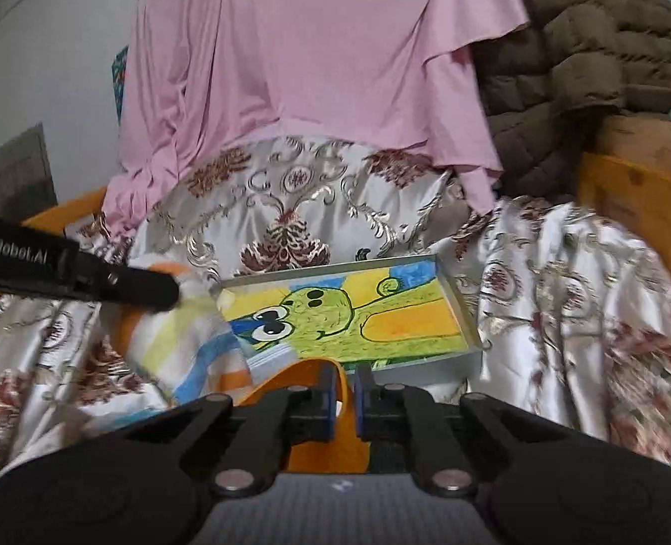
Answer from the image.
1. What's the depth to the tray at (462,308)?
Approximately 40.5 cm.
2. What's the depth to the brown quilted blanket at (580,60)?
Approximately 40.0 cm.
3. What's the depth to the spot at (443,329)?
Approximately 41.8 cm.
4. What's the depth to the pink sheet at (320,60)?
Approximately 90.4 cm.
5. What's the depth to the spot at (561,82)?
Approximately 44.8 cm.
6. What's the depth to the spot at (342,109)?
Approximately 92.5 cm.
